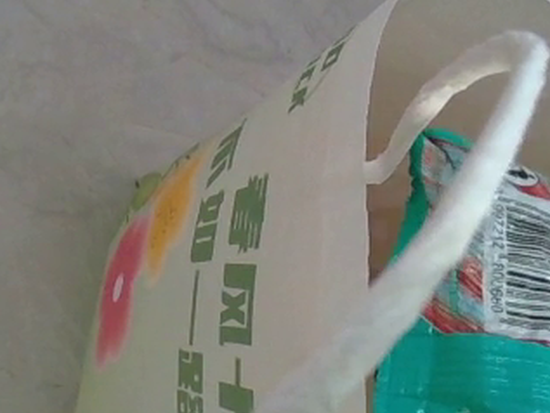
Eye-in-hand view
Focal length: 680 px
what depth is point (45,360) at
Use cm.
Around 33.5 centimetres.
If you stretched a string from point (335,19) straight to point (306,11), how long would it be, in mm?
Around 25 millimetres.
